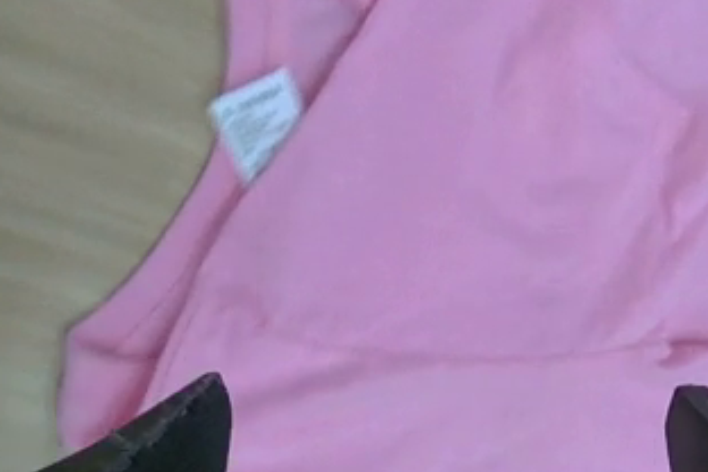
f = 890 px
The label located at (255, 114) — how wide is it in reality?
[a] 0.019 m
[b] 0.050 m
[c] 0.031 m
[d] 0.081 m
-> [c]
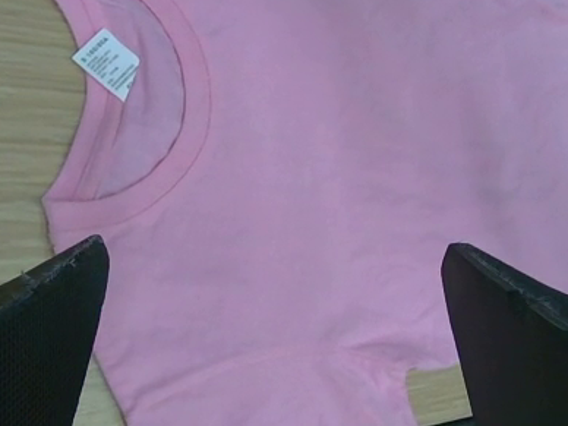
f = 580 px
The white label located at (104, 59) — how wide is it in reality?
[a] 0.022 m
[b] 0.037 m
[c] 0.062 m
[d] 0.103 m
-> [b]
